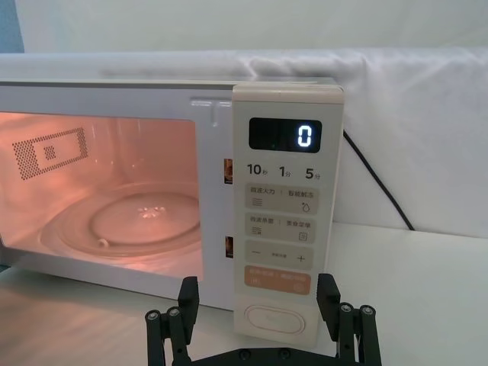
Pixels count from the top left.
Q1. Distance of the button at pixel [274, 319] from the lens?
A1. 11.2in

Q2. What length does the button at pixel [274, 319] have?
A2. 2.3in

